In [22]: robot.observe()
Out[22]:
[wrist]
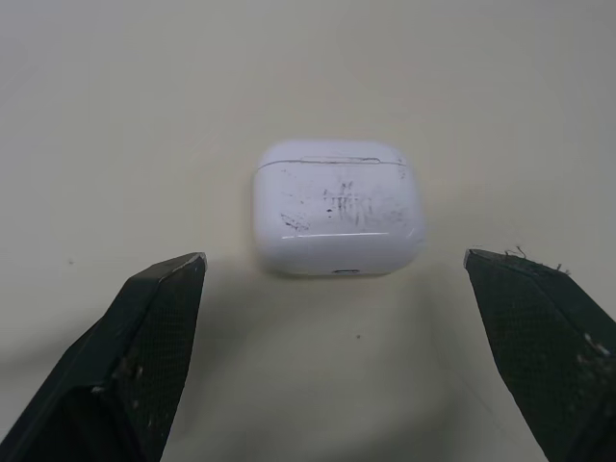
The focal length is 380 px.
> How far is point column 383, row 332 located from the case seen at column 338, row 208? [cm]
3.7 centimetres
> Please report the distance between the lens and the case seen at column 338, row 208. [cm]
10.0 centimetres
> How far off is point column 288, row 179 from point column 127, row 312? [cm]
5.3 centimetres
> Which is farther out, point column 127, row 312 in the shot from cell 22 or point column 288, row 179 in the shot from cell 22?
point column 288, row 179 in the shot from cell 22
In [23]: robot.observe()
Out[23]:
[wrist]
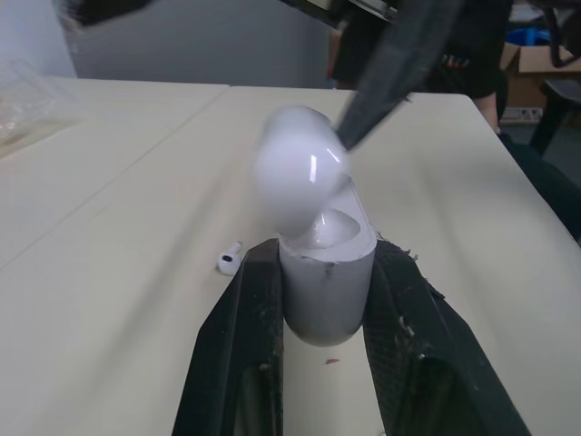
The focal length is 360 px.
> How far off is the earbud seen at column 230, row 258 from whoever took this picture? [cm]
23.2 centimetres
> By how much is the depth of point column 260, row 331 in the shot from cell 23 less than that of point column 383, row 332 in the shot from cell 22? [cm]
4.4 centimetres
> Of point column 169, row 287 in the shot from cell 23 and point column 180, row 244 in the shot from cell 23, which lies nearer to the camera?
point column 169, row 287 in the shot from cell 23
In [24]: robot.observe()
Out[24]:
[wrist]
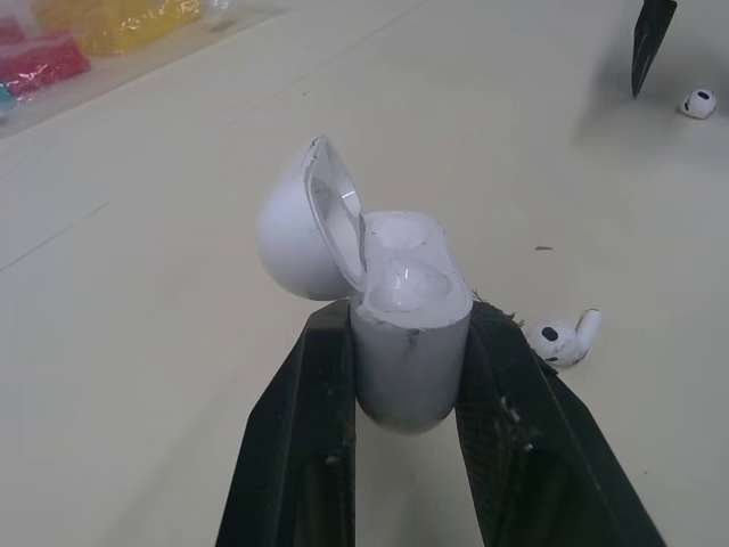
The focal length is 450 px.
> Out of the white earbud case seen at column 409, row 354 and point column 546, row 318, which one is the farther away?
point column 546, row 318
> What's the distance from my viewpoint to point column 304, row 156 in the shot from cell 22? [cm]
10.6 centimetres
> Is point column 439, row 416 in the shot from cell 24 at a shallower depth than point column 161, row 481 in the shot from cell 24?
yep
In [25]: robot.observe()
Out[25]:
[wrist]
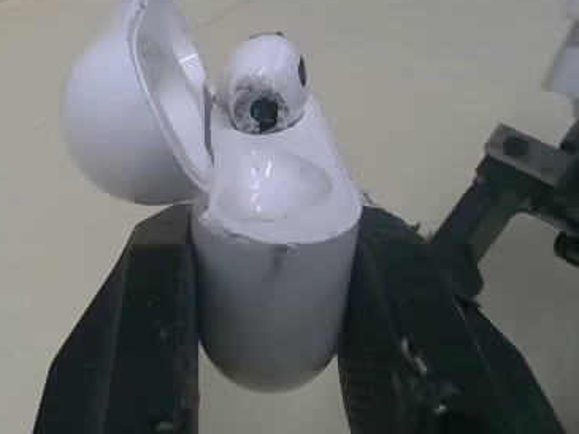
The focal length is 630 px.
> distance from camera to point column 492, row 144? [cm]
15.6 centimetres
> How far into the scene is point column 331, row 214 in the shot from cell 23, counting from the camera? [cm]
7.5 centimetres
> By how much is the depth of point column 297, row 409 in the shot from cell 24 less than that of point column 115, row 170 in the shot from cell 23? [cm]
29.0 centimetres
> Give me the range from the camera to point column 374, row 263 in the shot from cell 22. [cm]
10.2 centimetres
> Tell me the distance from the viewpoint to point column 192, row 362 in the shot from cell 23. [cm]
6.1 centimetres
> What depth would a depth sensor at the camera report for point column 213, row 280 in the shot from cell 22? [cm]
10.7 centimetres
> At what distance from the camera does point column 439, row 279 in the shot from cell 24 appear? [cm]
7.8 centimetres
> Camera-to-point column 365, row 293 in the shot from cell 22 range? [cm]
11.1 centimetres
